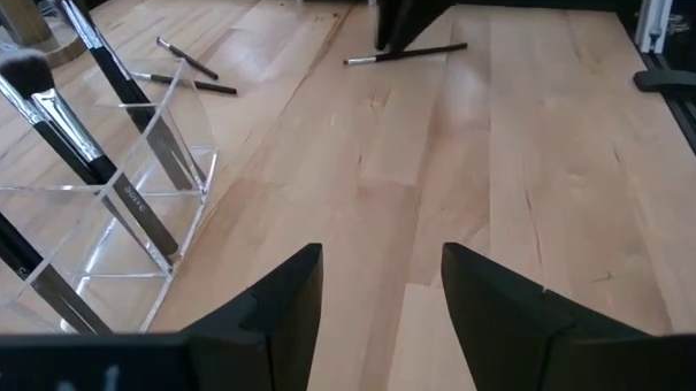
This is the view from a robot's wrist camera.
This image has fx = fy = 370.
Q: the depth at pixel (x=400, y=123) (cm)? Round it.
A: Approx. 32 cm.
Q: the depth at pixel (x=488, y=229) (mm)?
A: Approx. 240 mm.
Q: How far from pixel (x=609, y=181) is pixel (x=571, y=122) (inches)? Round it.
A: Approx. 3 in.
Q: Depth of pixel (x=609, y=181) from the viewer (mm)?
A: Approx. 263 mm.
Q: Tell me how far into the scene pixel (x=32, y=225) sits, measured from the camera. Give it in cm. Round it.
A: Approx. 26 cm.
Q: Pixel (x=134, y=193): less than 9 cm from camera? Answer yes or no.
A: No.
